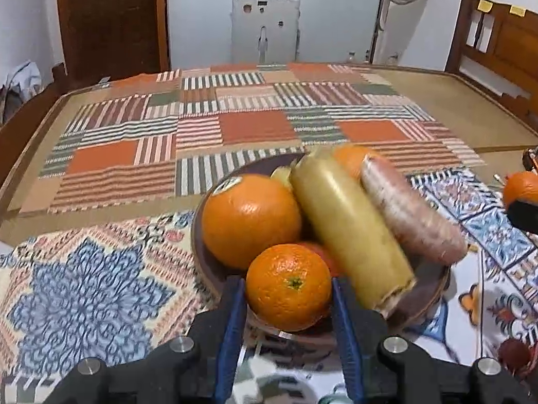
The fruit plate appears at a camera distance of 20.5 centimeters.
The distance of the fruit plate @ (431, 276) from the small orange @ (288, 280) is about 14.1 centimeters.
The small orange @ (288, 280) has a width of 3.1 centimeters.
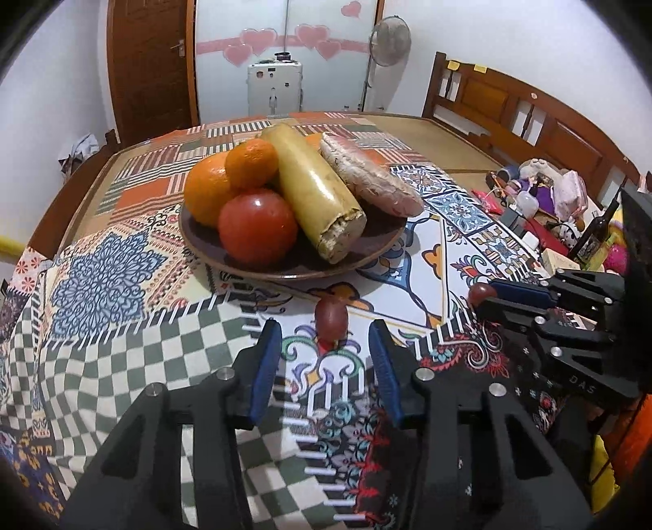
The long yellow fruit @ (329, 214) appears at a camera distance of 13.2 centimeters.
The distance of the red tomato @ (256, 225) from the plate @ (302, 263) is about 4.1 centimeters.
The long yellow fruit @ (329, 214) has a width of 3.3 centimeters.
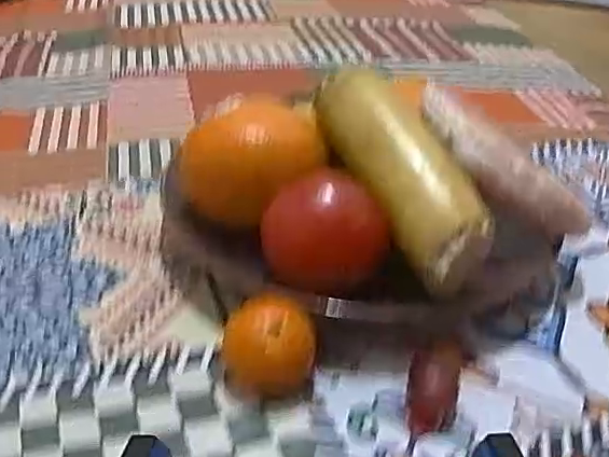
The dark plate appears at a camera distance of 28.8 centimeters.
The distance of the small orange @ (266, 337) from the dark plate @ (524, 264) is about 12.6 centimeters.
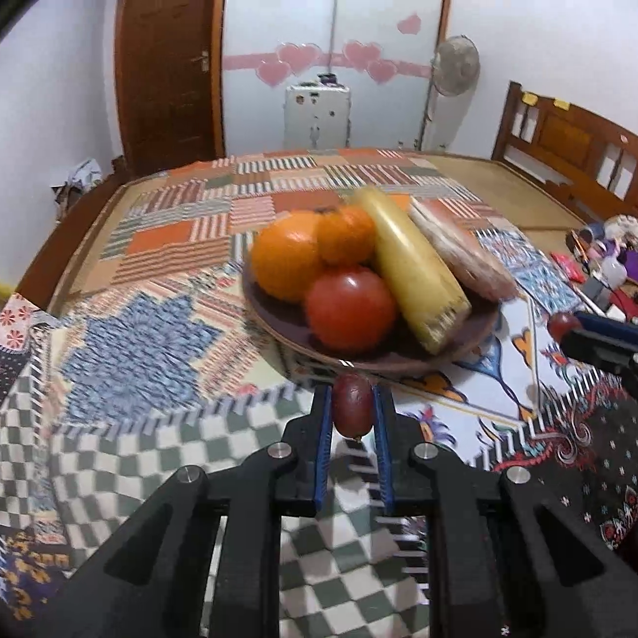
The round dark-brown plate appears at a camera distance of 17.0 centimeters.
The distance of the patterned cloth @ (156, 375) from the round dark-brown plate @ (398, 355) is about 15.7 centimeters.
